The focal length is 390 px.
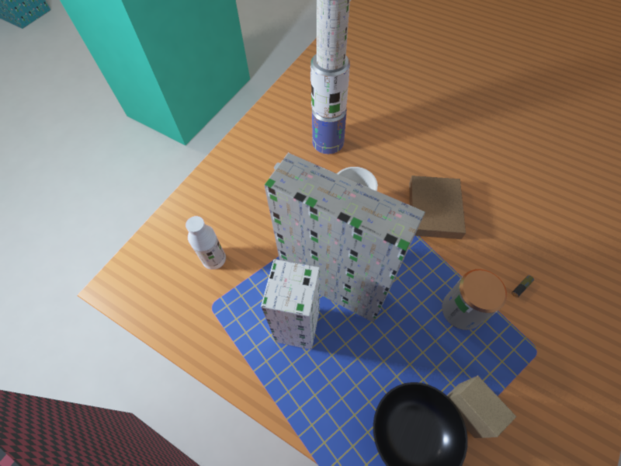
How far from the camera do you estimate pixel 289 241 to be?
23.73 inches

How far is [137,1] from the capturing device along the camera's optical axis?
46.91 inches

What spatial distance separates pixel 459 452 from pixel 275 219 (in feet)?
1.442

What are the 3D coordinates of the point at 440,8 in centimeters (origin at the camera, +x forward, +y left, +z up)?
(115.9, -38.9, 67.0)

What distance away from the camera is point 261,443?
3.764 feet

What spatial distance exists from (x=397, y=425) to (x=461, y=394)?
0.124 m

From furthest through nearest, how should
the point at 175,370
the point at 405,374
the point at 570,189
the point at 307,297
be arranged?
the point at 175,370 > the point at 570,189 > the point at 405,374 > the point at 307,297

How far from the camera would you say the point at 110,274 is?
762mm

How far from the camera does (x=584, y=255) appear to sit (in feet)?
2.509

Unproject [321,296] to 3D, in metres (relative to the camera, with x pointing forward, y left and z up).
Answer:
(0.732, -0.021, -0.119)

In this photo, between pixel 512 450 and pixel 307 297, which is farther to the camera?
pixel 512 450

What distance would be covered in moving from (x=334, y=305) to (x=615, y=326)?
505 mm

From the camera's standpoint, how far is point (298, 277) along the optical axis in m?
0.534

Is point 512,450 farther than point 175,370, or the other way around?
point 175,370

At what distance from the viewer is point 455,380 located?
0.657m

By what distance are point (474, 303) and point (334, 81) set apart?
0.460 meters

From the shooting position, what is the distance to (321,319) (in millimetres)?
711
